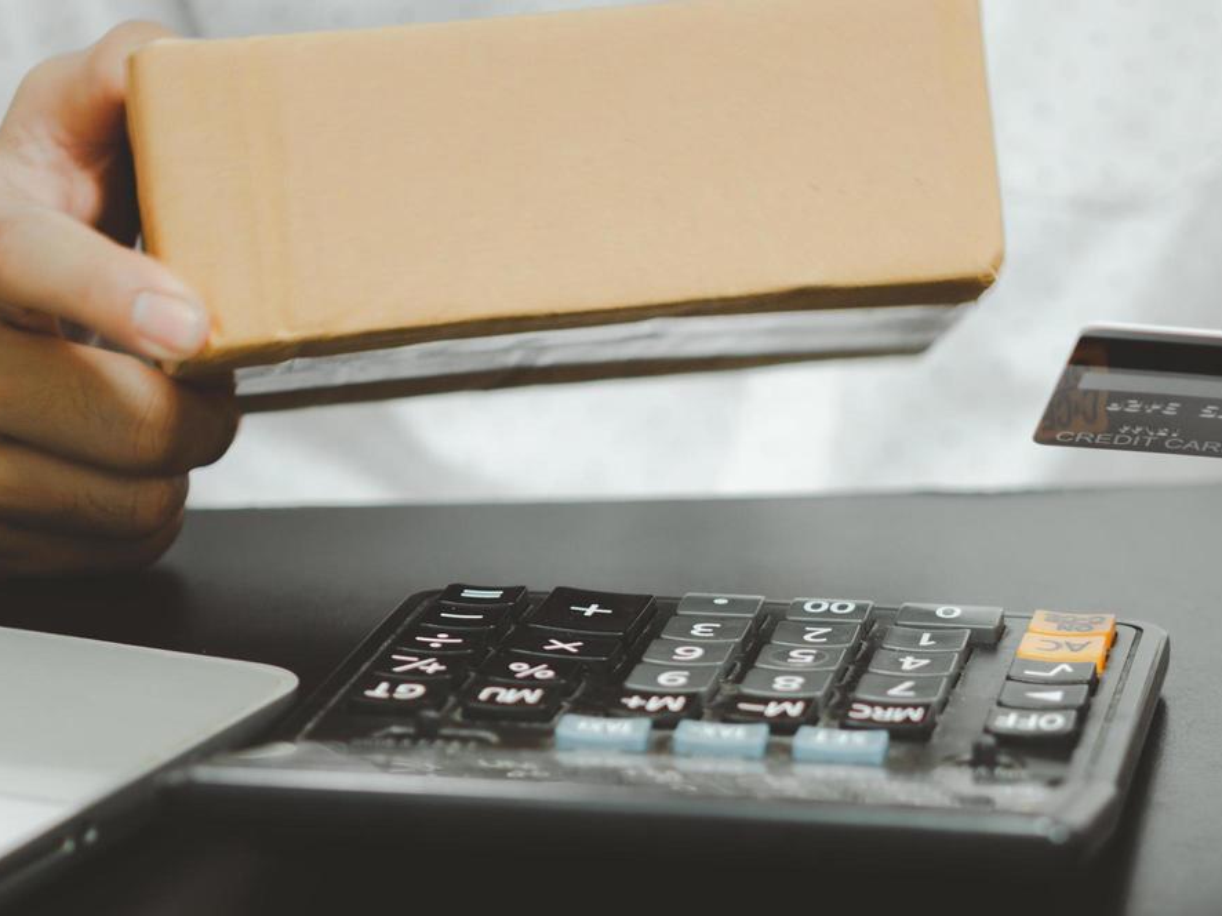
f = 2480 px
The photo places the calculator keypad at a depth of 0.423 metres.
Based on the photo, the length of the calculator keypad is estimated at 0.126 metres.
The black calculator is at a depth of 0.400 metres.
